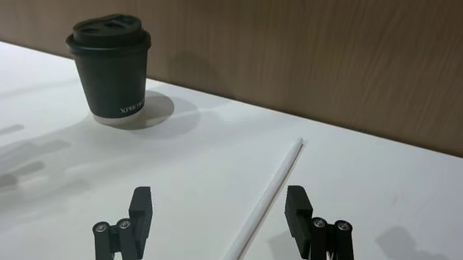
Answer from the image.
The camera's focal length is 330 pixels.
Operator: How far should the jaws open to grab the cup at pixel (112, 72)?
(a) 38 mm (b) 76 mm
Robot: (b)
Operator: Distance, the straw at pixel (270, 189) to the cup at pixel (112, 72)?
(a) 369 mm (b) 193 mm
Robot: (b)
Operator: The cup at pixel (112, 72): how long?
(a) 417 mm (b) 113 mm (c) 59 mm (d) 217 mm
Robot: (b)
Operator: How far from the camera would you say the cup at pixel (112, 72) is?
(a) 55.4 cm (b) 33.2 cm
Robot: (b)
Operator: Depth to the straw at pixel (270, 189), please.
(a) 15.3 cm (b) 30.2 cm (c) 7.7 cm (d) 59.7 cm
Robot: (b)
